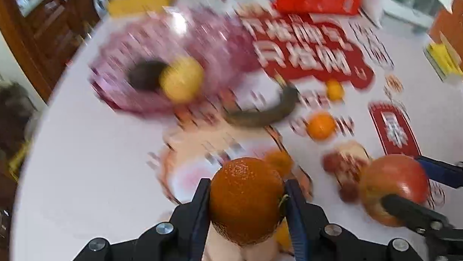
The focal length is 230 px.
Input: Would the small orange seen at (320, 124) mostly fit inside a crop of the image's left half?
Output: no
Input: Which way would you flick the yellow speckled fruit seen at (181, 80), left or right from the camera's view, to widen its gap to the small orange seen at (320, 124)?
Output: left
